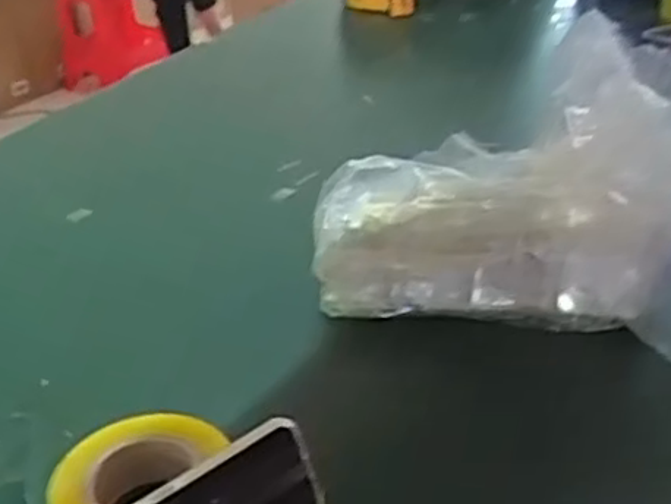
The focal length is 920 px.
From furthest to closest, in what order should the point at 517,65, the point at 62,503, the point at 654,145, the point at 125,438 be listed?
the point at 517,65 → the point at 654,145 → the point at 125,438 → the point at 62,503

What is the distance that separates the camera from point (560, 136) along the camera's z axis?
0.95 meters

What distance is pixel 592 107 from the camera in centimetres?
90.8

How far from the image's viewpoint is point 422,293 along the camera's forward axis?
2.855ft

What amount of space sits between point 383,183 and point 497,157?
0.13 metres

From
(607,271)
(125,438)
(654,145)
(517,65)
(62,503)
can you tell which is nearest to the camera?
(62,503)

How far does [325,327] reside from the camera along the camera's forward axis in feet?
2.95

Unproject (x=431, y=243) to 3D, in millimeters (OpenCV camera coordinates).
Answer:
(92, -8, 891)

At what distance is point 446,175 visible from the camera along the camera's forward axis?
102.5cm

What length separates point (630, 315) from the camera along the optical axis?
0.83 meters

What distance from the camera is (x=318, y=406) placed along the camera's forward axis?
88.4 centimetres

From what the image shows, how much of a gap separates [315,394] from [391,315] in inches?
4.19

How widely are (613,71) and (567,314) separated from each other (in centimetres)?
24.1

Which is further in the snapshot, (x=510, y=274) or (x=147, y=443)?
(x=510, y=274)

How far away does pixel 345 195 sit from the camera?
969 millimetres

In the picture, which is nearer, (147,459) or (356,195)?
(147,459)

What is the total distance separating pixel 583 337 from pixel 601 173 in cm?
18.3

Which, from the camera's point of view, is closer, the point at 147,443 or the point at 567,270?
the point at 147,443

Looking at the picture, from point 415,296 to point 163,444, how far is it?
29.6 centimetres

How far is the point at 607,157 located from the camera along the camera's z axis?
926mm

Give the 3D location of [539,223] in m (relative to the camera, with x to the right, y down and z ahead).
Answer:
(0.198, -0.028, 0.913)

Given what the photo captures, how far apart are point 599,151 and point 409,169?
20.8 centimetres

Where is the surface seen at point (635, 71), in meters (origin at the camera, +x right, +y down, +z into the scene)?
(0.285, -0.173, 0.901)
